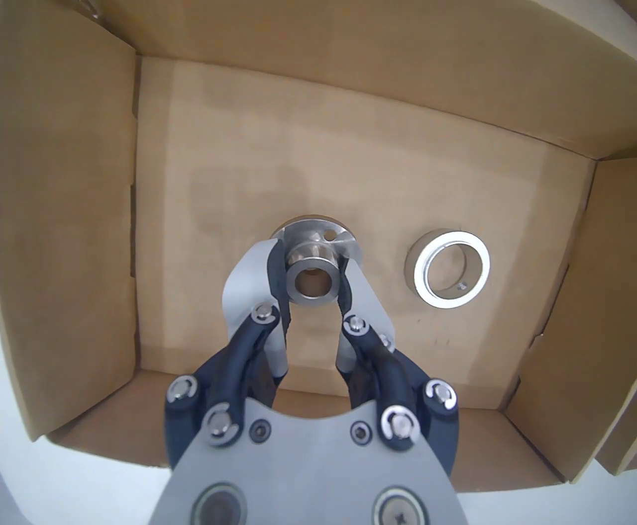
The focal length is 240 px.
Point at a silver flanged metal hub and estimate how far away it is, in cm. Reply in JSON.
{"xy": [317, 243], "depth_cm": 13.2}
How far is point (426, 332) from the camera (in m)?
0.167
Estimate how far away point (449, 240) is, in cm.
13.9
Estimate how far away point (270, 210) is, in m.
0.145
